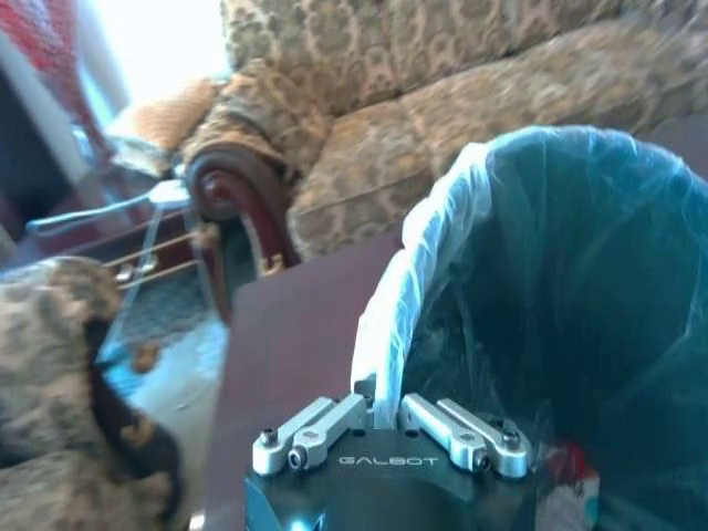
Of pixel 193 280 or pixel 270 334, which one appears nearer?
pixel 270 334

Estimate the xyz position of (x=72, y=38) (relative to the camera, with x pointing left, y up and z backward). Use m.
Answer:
(1.367, 0.813, -1.693)

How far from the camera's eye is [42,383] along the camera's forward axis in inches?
31.74

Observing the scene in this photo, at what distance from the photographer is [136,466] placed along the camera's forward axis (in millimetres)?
989

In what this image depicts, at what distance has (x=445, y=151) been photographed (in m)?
1.247

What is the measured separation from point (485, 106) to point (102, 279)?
1.306 metres

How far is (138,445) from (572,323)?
3.728 feet

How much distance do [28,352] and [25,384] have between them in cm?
5.7

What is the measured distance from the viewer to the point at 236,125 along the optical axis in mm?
1282

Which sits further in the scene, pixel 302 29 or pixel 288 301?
pixel 302 29

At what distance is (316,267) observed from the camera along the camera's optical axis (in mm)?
901

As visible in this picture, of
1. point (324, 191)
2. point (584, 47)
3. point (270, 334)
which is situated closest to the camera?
point (270, 334)

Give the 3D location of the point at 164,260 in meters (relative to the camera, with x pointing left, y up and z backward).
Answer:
(0.798, 0.020, -1.455)

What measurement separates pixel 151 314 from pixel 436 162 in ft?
5.177

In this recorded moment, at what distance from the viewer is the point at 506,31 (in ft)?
5.372

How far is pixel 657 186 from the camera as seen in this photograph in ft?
0.821

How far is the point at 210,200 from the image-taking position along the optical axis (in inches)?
49.64

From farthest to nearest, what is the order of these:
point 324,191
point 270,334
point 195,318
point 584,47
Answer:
point 195,318 → point 584,47 → point 324,191 → point 270,334

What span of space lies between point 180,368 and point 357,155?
3.465 feet

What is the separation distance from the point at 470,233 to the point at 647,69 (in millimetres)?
1407

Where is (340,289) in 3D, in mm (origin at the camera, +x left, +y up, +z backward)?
(46, -38, -826)

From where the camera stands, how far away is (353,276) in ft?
2.765
